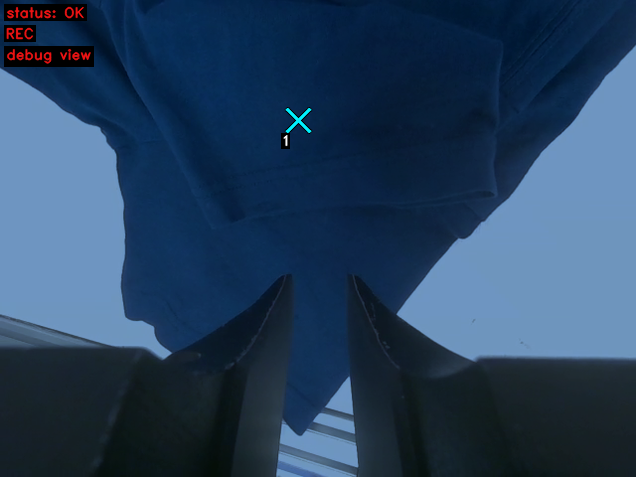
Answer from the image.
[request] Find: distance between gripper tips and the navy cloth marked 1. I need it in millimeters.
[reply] 84
